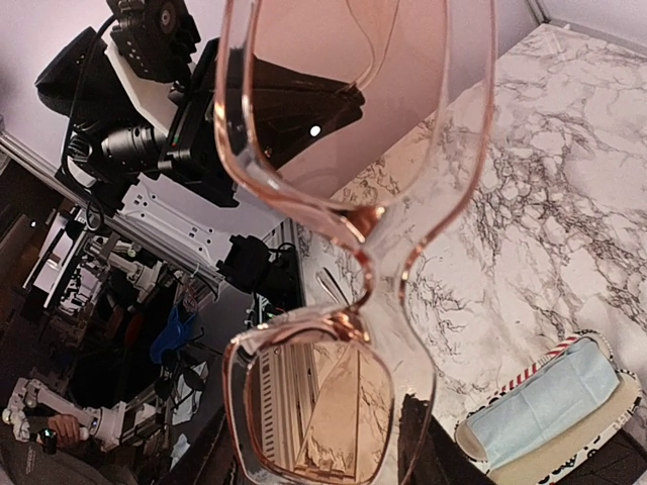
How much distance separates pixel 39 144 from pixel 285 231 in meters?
0.644

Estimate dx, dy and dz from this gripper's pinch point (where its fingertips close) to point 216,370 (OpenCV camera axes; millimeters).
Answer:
(-207, 219, 581)

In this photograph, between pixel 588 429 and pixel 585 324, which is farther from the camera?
pixel 585 324

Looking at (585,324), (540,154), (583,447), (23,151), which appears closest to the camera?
(583,447)

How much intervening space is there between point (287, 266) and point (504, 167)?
43.5 centimetres

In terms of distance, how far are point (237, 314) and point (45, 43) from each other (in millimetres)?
741

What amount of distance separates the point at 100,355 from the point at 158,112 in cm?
338.8

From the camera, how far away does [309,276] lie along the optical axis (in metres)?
0.627

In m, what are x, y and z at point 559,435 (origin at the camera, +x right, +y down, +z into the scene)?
(0.206, 0.166, 0.213)

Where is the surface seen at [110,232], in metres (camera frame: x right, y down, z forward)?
(-0.603, -0.022, 0.907)

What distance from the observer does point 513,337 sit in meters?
0.312

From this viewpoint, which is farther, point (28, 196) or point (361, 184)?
point (28, 196)

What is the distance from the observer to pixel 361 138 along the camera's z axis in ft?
2.213

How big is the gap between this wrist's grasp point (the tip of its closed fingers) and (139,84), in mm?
168

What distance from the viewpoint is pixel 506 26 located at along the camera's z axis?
0.566 meters

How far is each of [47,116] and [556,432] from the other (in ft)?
3.296

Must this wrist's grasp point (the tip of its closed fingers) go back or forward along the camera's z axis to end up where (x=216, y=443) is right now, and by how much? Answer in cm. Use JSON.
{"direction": "back", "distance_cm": 2.4}

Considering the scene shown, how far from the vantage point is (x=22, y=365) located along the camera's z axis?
2.022 m

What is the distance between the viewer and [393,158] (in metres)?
0.637

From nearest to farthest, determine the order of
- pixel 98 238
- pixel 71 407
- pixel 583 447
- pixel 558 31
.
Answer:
1. pixel 583 447
2. pixel 558 31
3. pixel 71 407
4. pixel 98 238

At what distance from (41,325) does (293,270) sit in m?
3.148

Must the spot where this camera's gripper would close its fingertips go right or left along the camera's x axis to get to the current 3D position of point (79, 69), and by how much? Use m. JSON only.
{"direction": "left", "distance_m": 0.156}

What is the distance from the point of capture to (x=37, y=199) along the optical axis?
0.744m

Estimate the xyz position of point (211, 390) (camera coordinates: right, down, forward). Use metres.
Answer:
(-0.213, 0.308, 0.651)

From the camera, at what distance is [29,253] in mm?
3024

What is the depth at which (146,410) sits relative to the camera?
2.631 feet

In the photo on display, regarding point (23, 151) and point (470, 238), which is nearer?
point (470, 238)
